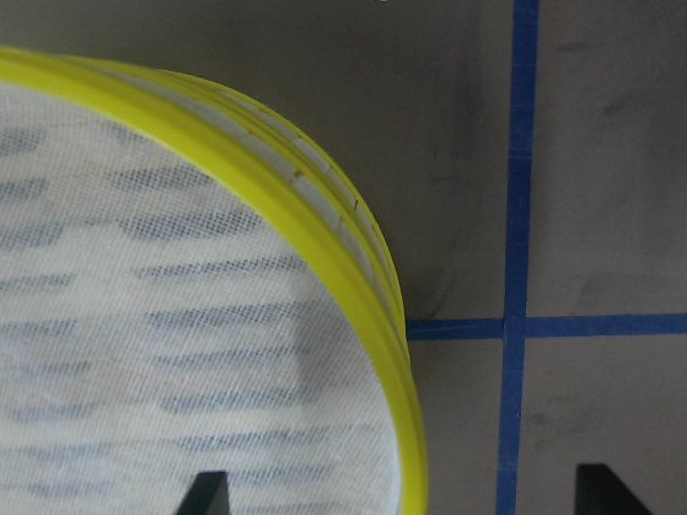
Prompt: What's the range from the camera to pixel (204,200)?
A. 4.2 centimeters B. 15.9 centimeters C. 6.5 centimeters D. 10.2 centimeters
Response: B. 15.9 centimeters

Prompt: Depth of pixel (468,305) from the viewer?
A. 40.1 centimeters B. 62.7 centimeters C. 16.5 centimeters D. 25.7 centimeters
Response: D. 25.7 centimeters

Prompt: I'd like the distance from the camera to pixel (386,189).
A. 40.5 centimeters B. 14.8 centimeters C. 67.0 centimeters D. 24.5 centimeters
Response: D. 24.5 centimeters

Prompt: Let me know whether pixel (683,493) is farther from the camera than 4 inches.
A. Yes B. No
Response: A. Yes

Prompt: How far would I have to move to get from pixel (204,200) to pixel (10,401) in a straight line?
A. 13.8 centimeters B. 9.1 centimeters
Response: B. 9.1 centimeters

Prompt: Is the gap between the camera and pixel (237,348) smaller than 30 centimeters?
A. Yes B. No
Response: A. Yes

